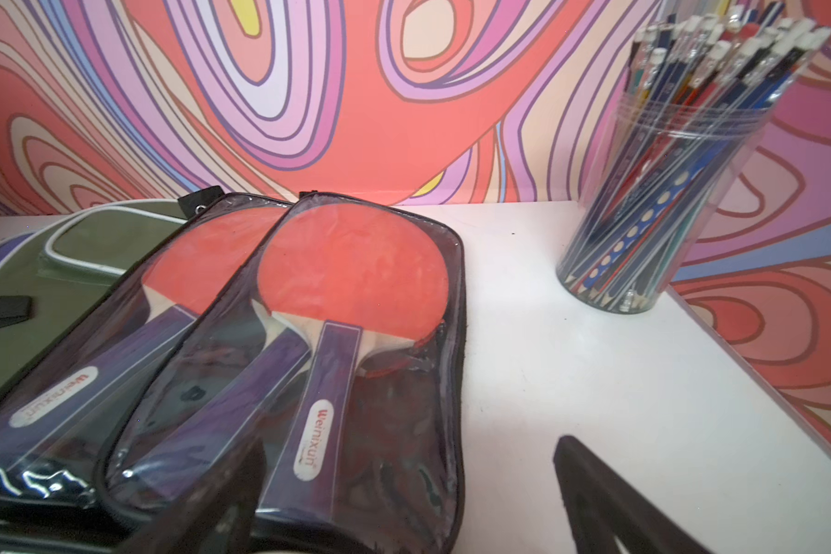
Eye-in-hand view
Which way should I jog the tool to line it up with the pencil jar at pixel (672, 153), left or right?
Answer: The answer is right.
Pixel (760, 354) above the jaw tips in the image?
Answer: Yes.
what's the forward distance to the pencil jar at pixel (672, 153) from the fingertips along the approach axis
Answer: The pencil jar at pixel (672, 153) is 5.9 in ahead.
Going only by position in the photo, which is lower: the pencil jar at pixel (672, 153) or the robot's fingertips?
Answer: In the photo, the robot's fingertips appear lower than the pencil jar at pixel (672, 153).
